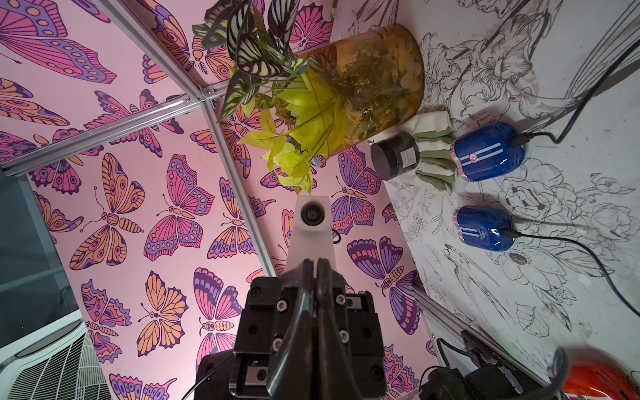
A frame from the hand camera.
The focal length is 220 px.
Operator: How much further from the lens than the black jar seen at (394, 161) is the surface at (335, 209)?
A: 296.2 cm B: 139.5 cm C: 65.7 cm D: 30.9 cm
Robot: D: 30.9 cm
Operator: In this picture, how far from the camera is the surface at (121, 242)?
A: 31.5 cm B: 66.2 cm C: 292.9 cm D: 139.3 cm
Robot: B: 66.2 cm
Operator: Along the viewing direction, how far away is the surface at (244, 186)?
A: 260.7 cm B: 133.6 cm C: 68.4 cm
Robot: C: 68.4 cm
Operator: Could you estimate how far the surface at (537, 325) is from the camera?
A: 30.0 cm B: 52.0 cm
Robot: A: 30.0 cm
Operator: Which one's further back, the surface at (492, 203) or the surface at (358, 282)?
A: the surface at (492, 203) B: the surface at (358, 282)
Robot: B: the surface at (358, 282)
